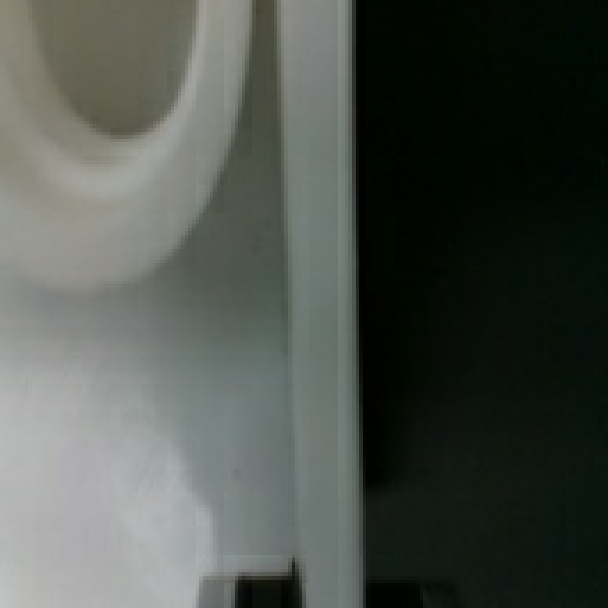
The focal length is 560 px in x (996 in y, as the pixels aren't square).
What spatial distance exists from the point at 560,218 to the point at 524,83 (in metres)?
0.017

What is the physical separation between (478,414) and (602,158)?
0.037 m

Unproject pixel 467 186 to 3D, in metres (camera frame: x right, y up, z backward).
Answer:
(0.032, 0.013, -0.111)

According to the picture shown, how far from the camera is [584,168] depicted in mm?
111

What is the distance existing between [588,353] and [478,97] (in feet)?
0.127

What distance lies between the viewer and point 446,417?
119 mm

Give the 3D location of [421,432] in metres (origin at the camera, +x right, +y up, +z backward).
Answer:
(0.025, -0.015, -0.120)

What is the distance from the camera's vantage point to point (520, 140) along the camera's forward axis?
0.360 ft

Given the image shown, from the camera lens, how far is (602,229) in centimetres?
11.3

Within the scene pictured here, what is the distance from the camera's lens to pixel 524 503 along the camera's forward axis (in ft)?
0.405

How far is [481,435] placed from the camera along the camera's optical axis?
120 millimetres

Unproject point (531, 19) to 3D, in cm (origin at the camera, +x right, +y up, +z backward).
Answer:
(4.2, 2.9, -10.6)

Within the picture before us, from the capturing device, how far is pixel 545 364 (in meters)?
0.118

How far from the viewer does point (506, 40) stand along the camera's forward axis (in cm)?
10.6

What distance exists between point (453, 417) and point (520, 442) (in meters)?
0.015

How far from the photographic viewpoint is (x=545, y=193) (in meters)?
0.112
